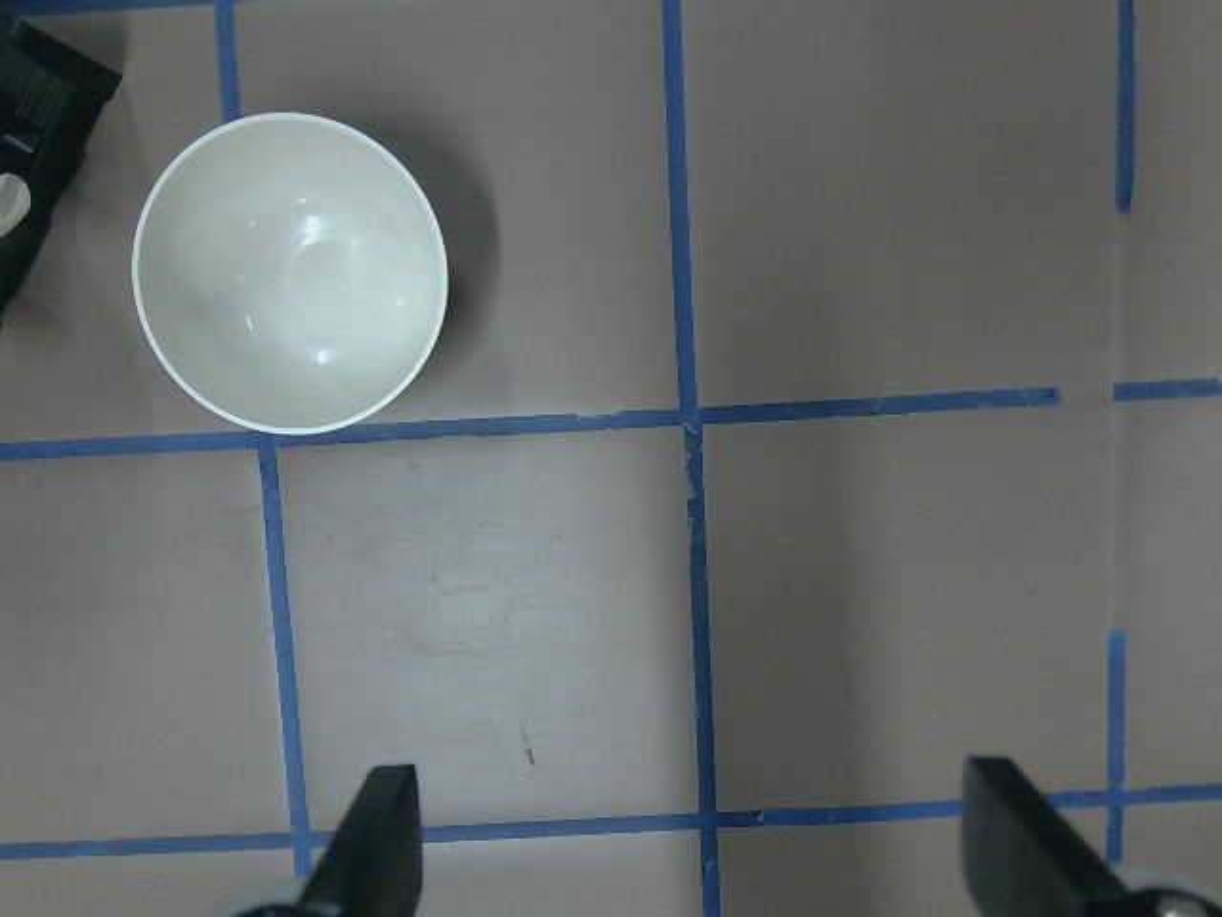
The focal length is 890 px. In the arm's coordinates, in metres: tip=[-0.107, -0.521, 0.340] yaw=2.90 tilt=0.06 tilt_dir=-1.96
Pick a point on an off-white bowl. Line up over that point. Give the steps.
Off-white bowl: at (293, 270)
Where the gripper would land: (638, 529)
Offset right in the image ≈ -0.187 m
Offset up in the image ≈ 0.146 m
Image right, in the arm's axes = (cos(yaw), sin(yaw)) = (cos(2.90), sin(2.90)) = (-0.971, 0.239)
Image up, in the arm's axes = (-sin(yaw), cos(yaw)) = (-0.239, -0.971)
Move = offset right * image right + offset up * image up = -0.187 * (-0.971, 0.239) + 0.146 * (-0.239, -0.971) = (0.147, -0.186) m
Goal = tip + move = (-0.107, -0.521) + (0.147, -0.186) = (0.040, -0.707) m
Length of the move = sqrt(0.147^2 + (-0.186)^2) = 0.237 m
Lined up to begin with (within 0.02 m)? 0.237 >= 0.02, so no
